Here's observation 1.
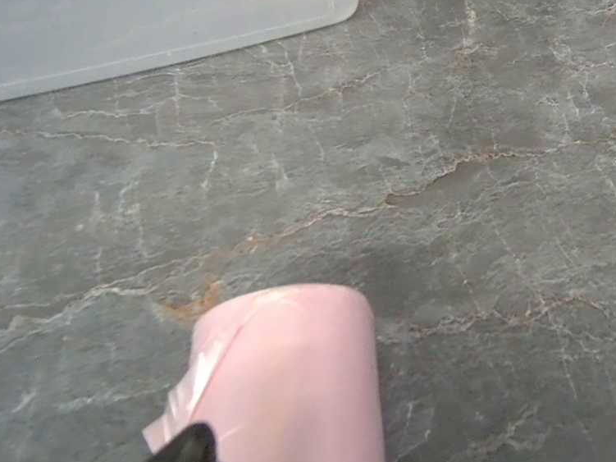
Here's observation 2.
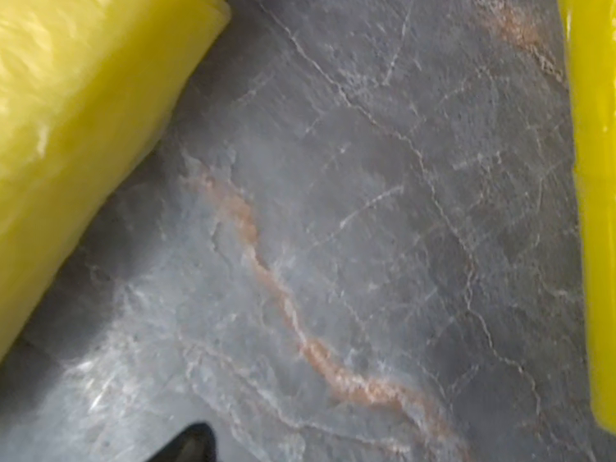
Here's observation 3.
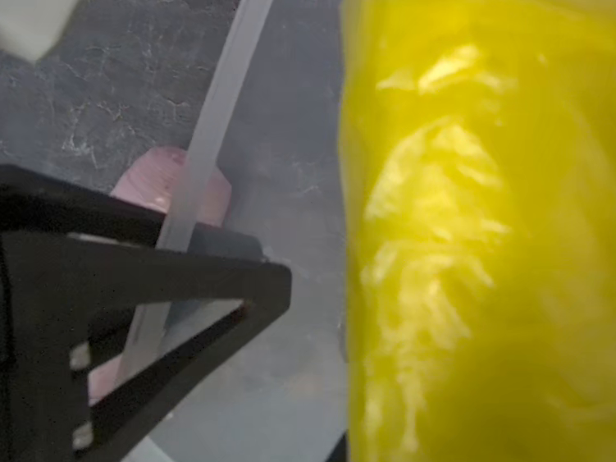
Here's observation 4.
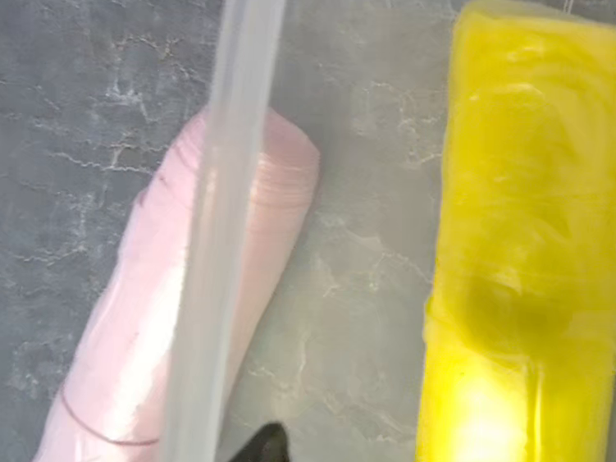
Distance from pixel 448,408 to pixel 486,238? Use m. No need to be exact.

0.04

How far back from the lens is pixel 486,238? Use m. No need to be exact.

0.11

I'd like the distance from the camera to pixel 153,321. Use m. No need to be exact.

0.20

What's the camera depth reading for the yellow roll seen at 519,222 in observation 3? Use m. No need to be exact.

0.06

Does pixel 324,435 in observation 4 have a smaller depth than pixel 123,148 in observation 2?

nope

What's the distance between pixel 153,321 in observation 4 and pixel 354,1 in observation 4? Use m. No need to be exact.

0.12

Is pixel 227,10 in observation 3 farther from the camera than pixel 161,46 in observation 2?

yep

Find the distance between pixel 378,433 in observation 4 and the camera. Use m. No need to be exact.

0.20

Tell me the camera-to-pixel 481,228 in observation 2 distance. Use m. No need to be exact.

0.16

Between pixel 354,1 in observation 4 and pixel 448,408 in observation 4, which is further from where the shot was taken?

pixel 354,1 in observation 4

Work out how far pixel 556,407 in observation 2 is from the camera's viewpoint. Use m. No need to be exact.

0.16

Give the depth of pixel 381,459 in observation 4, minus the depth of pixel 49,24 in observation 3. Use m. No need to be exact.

0.08

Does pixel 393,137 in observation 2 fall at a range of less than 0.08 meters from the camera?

nope

